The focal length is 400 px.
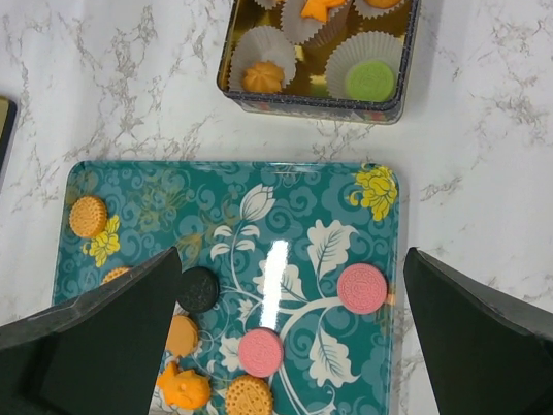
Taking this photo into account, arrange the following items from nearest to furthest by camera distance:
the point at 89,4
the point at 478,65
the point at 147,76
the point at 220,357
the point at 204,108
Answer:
the point at 478,65
the point at 220,357
the point at 204,108
the point at 147,76
the point at 89,4

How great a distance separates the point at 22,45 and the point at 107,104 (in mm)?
180

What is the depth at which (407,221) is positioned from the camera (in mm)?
360

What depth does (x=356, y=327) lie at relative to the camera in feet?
1.183

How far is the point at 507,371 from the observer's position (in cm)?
7.6

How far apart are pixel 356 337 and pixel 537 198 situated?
7.67 inches

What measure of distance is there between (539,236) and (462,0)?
226 millimetres

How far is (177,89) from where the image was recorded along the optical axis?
461mm

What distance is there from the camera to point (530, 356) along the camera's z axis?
0.068m

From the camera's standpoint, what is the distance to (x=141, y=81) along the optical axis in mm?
479

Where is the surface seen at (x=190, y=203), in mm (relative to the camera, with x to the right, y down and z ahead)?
(-91, -4, 434)

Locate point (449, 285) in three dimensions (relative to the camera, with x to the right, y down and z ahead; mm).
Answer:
(45, 20, 104)

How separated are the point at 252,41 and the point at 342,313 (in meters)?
0.280

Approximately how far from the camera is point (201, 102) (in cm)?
44.8

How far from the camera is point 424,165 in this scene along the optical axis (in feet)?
1.182

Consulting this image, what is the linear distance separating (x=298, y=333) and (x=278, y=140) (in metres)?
0.190

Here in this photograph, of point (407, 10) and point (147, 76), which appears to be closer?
point (407, 10)

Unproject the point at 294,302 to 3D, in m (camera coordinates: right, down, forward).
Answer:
(0.017, 0.090, 0.382)

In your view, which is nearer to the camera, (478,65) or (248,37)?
(478,65)

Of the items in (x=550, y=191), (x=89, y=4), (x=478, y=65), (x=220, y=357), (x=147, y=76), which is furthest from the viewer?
(x=89, y=4)

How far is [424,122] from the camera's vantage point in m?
0.364

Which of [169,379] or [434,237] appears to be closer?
[434,237]

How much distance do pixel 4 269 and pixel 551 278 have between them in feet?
1.976
